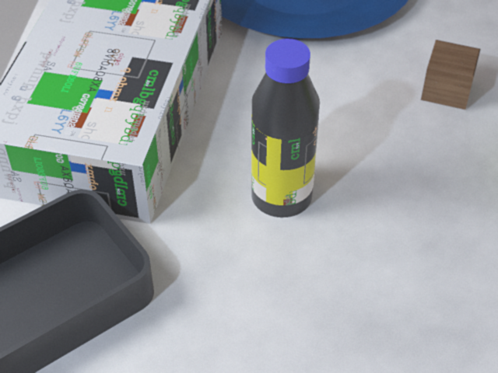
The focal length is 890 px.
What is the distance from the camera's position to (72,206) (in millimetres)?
657

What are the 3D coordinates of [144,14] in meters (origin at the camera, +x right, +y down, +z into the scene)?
(-0.087, -0.144, 0.741)

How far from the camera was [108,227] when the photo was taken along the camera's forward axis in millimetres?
654

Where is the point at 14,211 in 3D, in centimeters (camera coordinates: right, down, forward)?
(-18.1, 1.9, 68.4)

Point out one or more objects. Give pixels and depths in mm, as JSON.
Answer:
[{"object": "bottle", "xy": [284, 131], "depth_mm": 611}]

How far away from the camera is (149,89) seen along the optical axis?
0.679m

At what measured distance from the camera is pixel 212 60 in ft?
2.635

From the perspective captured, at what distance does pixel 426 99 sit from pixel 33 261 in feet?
1.166

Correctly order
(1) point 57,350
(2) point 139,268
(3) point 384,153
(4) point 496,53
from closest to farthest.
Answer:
(1) point 57,350
(2) point 139,268
(3) point 384,153
(4) point 496,53

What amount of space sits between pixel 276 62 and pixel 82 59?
0.633 ft

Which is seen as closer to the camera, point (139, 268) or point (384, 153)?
point (139, 268)

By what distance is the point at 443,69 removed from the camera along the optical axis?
736 mm

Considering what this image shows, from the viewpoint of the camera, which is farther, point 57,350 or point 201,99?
point 201,99

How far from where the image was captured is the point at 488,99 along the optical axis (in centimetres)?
76.9

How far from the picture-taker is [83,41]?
0.717 meters

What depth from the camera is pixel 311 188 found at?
0.676m

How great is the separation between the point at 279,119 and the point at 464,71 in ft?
0.689

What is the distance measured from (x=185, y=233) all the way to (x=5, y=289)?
0.136 meters
